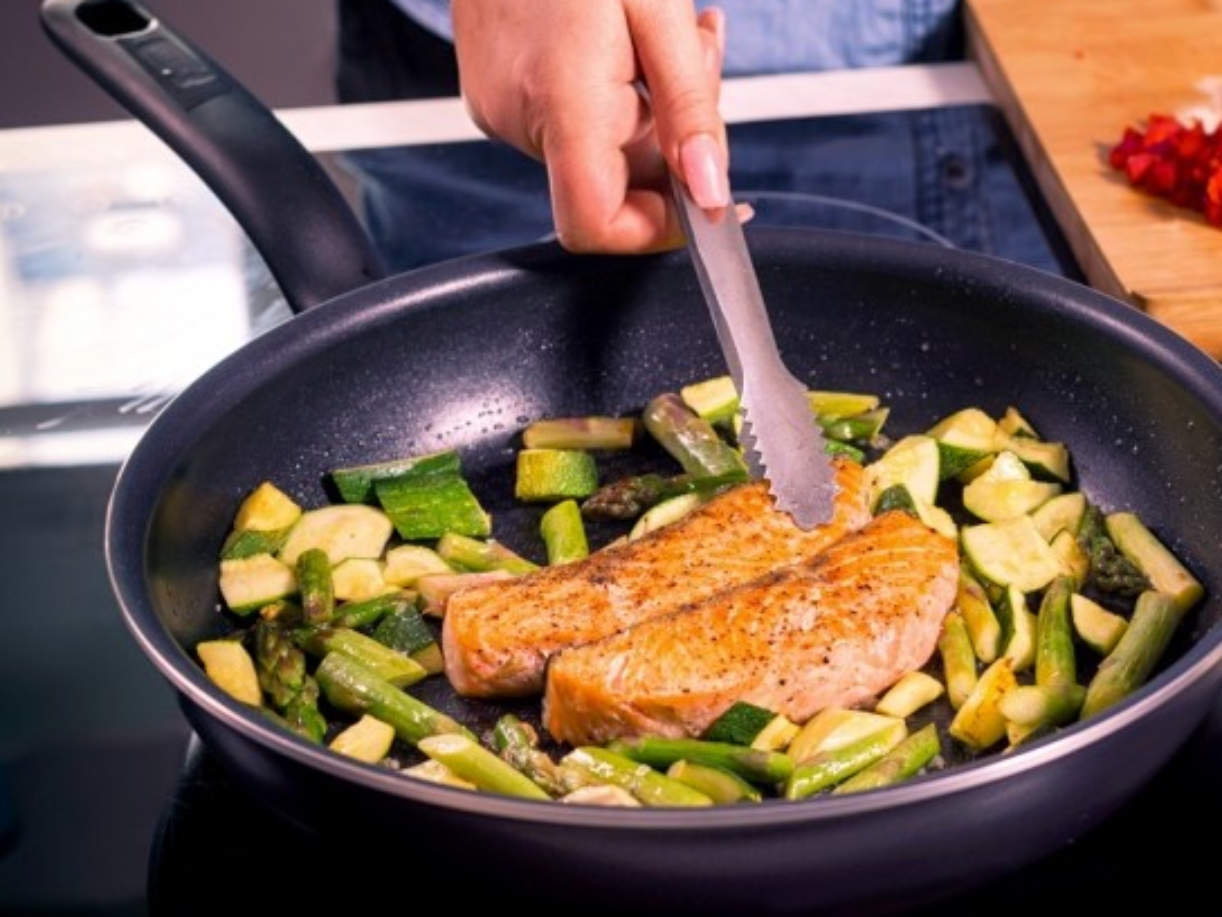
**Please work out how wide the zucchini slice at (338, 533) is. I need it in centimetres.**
~2.9 cm.

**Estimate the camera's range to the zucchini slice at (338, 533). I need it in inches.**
~30.9 in.

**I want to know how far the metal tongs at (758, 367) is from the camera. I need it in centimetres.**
~76.0 cm.

